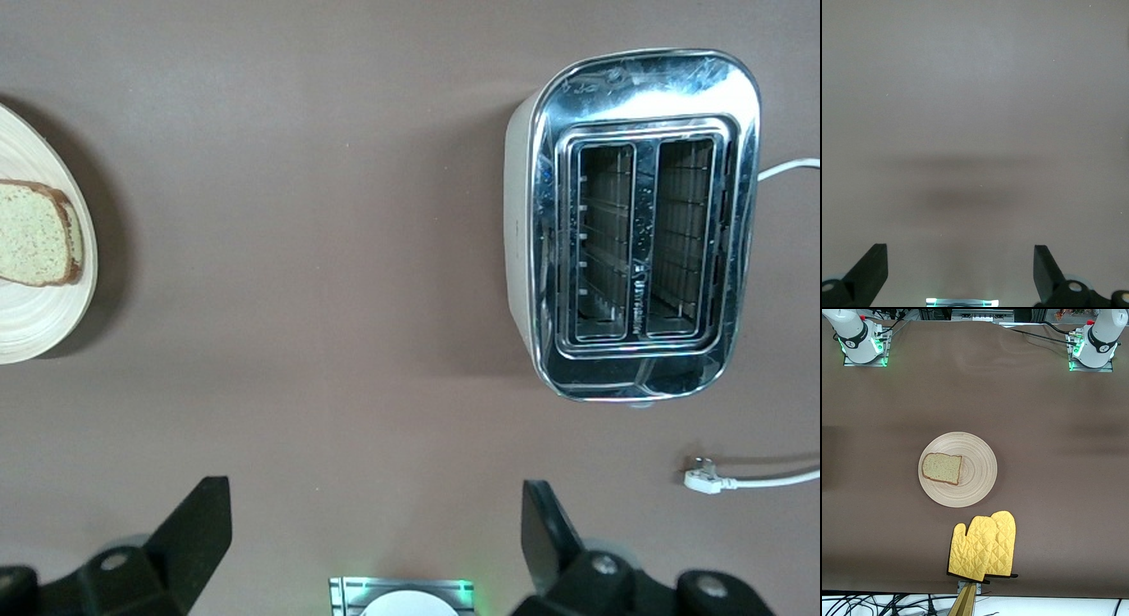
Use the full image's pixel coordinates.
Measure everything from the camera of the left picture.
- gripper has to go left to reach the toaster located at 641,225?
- no
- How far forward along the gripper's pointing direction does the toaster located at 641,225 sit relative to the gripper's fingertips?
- about 0.19 meters
